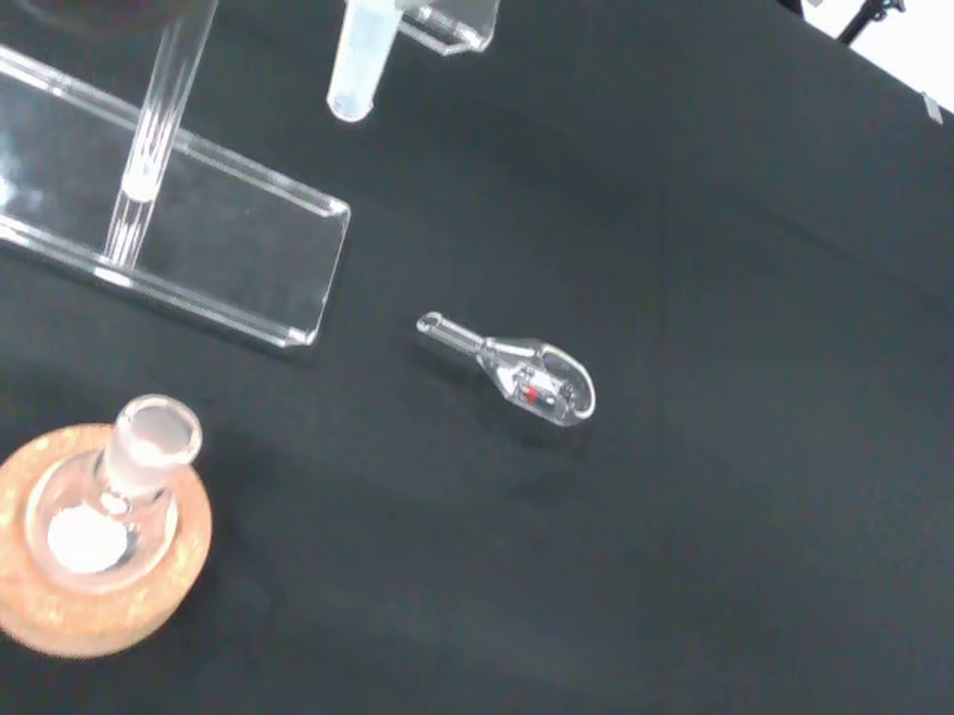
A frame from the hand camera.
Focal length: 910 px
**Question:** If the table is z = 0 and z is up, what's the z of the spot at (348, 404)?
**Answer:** 0.000 meters

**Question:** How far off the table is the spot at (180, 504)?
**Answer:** 0.033 meters

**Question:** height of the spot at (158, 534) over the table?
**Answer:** 0.036 meters

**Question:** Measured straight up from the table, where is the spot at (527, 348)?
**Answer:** 0.021 meters

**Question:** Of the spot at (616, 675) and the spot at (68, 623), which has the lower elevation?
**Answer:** the spot at (616, 675)

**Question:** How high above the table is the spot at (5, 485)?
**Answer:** 0.034 meters

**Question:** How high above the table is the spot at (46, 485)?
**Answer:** 0.042 meters

